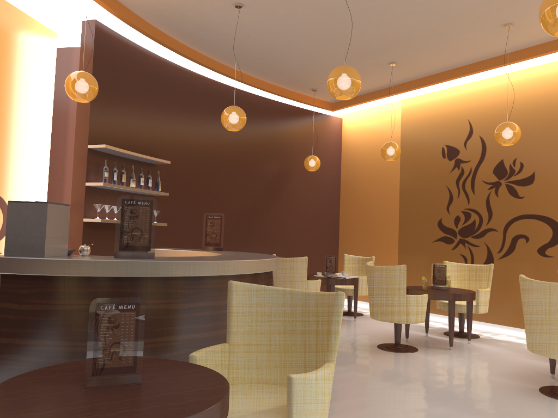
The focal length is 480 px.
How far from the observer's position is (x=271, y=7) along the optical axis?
5741 millimetres

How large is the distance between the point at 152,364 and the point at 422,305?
159 inches

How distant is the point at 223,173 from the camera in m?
8.02

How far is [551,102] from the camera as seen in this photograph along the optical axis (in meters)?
6.76

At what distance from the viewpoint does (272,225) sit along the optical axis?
8814 millimetres

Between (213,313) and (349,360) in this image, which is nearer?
(213,313)

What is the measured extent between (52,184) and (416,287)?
5.12m

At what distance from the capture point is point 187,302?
316 centimetres

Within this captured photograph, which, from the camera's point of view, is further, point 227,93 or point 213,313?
point 227,93

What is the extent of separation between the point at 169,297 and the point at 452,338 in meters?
4.00

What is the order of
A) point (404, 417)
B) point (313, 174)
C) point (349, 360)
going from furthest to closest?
point (313, 174) > point (349, 360) > point (404, 417)

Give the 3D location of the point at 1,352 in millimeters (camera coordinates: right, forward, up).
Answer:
(-1648, 2868, -855)

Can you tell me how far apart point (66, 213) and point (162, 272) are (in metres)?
0.77

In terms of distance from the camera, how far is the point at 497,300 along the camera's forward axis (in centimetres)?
719

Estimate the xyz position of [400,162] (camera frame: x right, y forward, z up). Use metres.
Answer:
(2.21, 8.80, 0.85)

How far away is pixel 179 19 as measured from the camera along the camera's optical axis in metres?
6.15

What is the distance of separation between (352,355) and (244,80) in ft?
16.0

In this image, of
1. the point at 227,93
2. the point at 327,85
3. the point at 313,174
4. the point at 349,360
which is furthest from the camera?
the point at 313,174

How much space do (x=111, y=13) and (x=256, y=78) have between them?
9.89ft

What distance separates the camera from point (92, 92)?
4.55 metres

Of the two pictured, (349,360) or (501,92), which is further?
(501,92)

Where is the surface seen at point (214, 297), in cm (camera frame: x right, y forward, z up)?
(-44, 331, -61)

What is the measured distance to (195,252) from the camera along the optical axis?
16.5 feet
